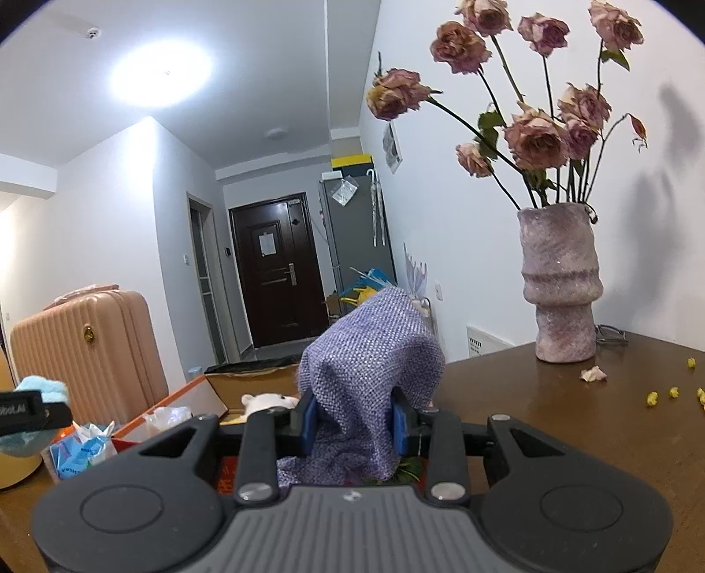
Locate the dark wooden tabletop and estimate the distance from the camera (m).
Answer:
(573, 419), 0.289 m

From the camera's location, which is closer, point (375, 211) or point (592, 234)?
point (592, 234)

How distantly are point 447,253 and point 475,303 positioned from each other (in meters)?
0.343

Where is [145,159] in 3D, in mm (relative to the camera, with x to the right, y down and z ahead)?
(-1873, -1428, 2265)

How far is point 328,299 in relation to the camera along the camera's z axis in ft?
14.267

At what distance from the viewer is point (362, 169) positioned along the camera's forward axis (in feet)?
9.664

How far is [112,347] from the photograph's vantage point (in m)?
0.396

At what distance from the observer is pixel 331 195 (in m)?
2.909

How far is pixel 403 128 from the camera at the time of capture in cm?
174.1

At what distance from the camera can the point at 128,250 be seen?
2359 millimetres

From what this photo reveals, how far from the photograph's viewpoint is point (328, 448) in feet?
0.408

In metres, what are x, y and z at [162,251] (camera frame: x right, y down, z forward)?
(-1.663, -0.577, 2.470)

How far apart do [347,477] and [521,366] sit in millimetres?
440

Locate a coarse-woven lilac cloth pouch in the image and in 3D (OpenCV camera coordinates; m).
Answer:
(370,362), at (0.006, 0.016, 0.121)

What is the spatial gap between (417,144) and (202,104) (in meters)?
2.212

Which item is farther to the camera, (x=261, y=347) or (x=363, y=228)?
(x=261, y=347)

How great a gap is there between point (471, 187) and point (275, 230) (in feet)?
12.729

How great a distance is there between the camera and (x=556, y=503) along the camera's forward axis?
1.79 inches
